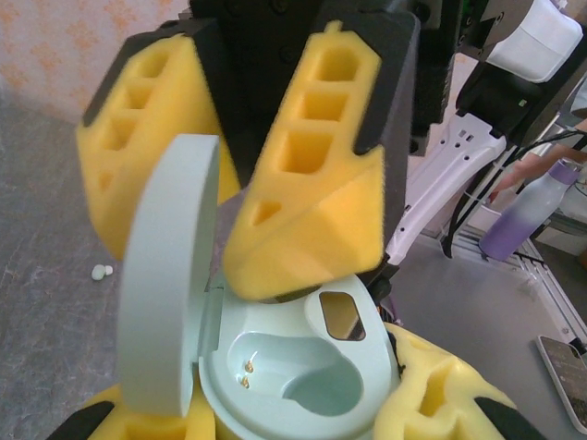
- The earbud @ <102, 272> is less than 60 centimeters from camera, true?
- Yes
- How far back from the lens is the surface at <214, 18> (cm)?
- Looks like 11.7 centimeters.
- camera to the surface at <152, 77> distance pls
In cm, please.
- That's 10.8 centimeters.
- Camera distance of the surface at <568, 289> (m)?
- 0.845 meters from the camera.
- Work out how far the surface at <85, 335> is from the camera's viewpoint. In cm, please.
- The depth is 41.3 centimeters.
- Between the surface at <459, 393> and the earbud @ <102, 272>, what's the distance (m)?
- I get 0.496 meters.
